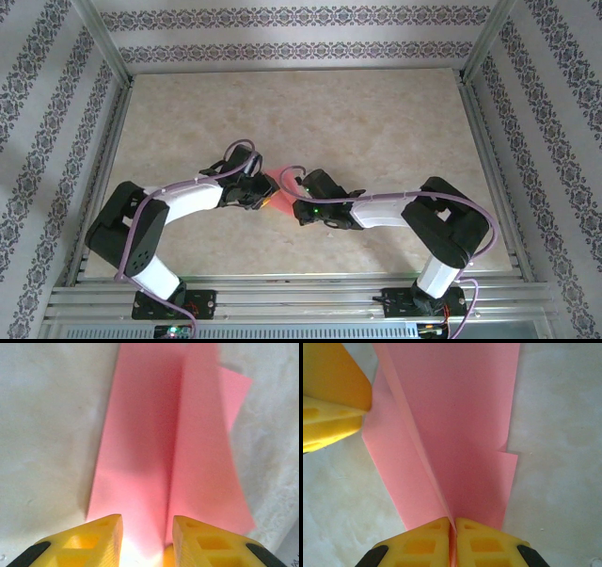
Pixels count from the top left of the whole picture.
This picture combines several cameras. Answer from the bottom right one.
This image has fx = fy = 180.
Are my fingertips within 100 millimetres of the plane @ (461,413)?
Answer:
Yes.
